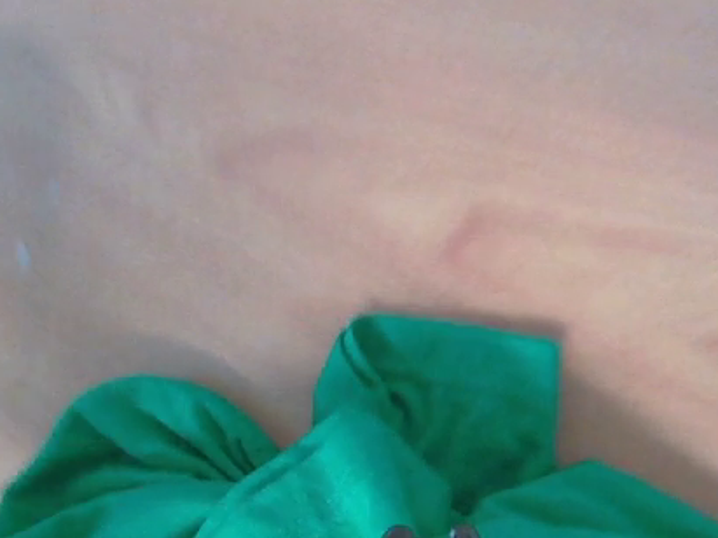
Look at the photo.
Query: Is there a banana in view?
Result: No, there is no banana in view.
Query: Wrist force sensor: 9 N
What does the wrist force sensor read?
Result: The wrist force sensor reads 9 N.
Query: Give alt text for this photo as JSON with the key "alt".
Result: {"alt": "Crumpled green fabric on a light wood-grain surface"}
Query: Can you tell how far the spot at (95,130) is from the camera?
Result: Roughly 32.4 cm from the viewpoint.
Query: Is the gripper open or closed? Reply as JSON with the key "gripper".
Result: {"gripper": "open"}
